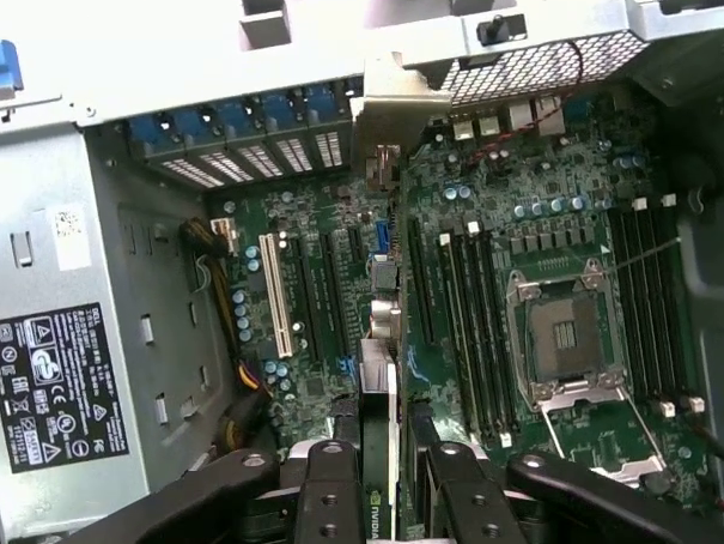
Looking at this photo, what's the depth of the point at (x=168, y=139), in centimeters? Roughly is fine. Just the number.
22
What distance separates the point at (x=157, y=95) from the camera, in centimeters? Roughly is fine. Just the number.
19
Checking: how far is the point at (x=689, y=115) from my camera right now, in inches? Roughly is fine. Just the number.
12
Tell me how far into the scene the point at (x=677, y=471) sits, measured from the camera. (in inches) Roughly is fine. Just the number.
13
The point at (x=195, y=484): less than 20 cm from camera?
Yes.
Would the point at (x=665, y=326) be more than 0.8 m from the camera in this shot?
No.
